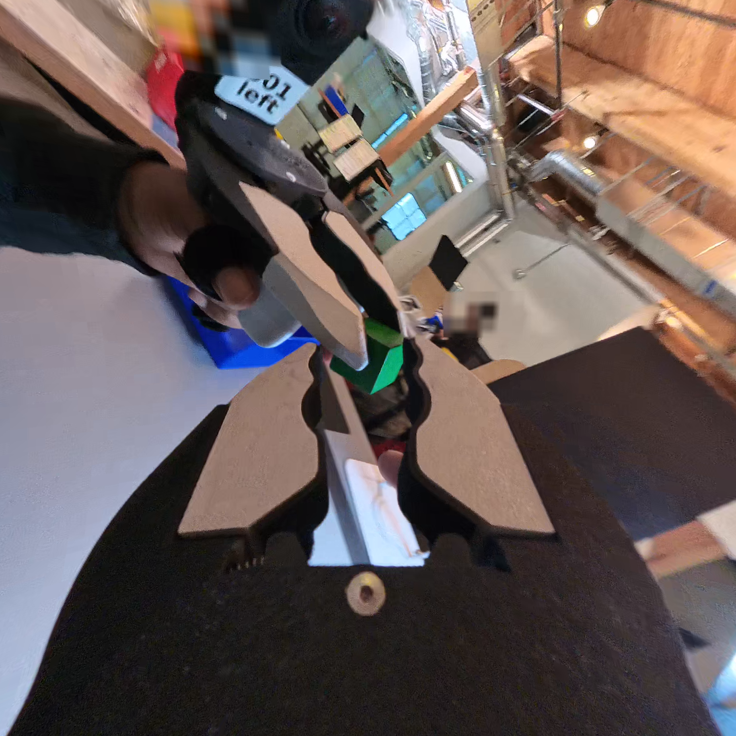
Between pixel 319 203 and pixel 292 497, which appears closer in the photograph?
pixel 292 497

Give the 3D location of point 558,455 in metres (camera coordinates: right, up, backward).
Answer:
(0.045, -0.021, -0.077)

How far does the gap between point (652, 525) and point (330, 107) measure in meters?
4.133

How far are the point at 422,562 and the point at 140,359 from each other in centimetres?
55.4

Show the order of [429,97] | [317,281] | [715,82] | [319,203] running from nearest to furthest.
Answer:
1. [317,281]
2. [319,203]
3. [715,82]
4. [429,97]

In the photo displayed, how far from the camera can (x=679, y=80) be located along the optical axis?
262.4 cm

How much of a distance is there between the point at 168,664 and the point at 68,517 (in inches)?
11.57

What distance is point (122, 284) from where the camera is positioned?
0.411 meters

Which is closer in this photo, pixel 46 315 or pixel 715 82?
pixel 46 315

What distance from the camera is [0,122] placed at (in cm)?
18.1

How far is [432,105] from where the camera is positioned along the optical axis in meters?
4.018

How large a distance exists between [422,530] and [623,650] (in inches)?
1.48

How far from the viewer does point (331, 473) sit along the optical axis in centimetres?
54.7

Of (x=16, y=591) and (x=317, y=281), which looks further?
(x=16, y=591)

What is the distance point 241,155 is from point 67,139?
138 millimetres

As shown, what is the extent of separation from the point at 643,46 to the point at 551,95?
0.806 m

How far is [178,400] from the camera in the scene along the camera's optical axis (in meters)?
0.382

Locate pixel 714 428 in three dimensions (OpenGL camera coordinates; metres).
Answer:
(0.519, -0.091, -0.491)

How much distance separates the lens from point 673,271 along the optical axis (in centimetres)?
276.2

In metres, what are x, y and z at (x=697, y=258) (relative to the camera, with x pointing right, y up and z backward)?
(2.511, 0.836, -2.486)

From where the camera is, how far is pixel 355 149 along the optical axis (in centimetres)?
264.8

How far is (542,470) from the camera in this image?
0.074 metres

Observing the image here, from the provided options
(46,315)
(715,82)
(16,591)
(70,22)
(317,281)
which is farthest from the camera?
(715,82)
